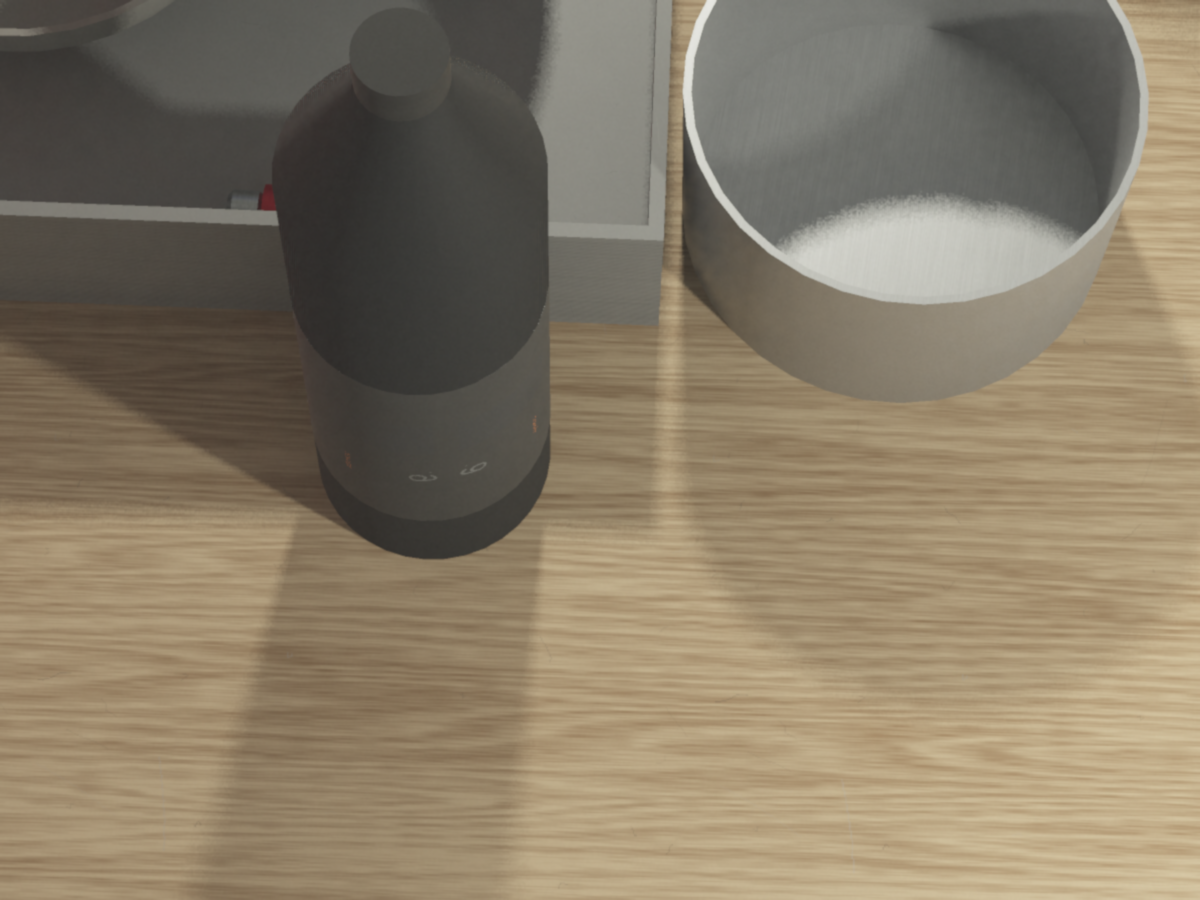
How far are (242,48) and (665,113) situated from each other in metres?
0.192

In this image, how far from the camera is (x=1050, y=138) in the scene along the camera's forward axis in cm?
140.1

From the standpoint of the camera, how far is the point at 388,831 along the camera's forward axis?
1295 millimetres

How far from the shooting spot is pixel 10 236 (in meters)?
1.322

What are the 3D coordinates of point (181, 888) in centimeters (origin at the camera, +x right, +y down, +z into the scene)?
(-15.0, 15.8, 128.6)

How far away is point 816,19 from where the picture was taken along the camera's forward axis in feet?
4.610

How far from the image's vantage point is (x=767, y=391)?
136.3 centimetres

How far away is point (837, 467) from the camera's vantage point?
1351mm

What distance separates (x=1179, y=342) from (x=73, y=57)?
1.465ft

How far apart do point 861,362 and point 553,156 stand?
6.18 inches

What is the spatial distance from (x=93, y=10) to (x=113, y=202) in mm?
80

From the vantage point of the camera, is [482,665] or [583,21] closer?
[482,665]

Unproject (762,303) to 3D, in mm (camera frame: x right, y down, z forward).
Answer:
(60, -54, 1324)

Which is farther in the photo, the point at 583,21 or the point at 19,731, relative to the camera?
the point at 583,21

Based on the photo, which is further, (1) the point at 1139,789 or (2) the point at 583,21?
(2) the point at 583,21

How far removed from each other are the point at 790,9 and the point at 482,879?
360 mm

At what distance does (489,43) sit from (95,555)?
0.260 meters

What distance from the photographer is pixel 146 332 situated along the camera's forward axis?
137.0 centimetres

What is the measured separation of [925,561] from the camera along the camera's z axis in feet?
4.386

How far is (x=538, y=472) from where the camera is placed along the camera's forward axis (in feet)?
4.337

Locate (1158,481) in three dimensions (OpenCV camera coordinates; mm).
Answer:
(211, 12, 1350)
